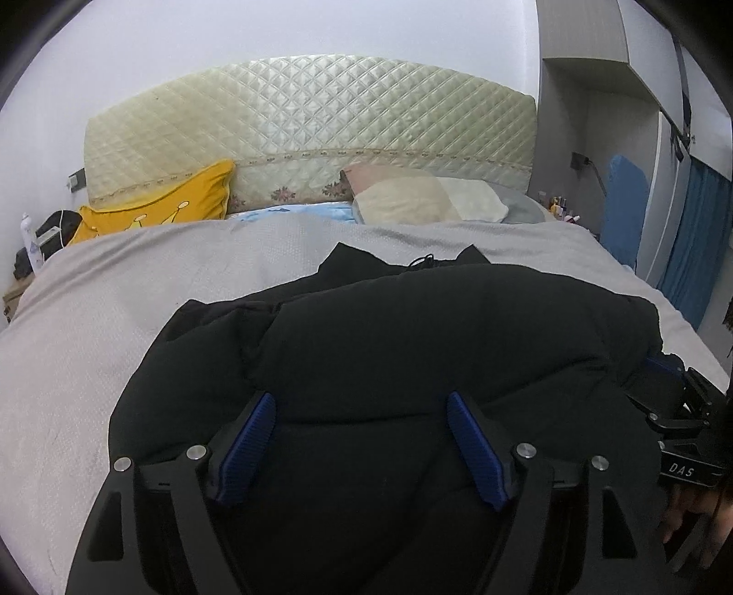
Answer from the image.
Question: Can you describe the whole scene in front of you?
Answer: You are looking across a bed with a pale cover and a quilted cream headboard, with a yellow pillow and a patchwork-coloured pillow near the headboard. A puffy black garment or similar padded fabric item fills the foreground, right by the gripper fingers. Grey cabinets and a blue curtain are on the right, and part of a person's hand shows at the lower right edge.

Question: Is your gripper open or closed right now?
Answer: The gripper is open, with its two fingers held apart.

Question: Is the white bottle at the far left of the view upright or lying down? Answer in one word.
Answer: Upright

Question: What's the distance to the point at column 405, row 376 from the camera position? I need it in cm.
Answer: 11.8 cm.

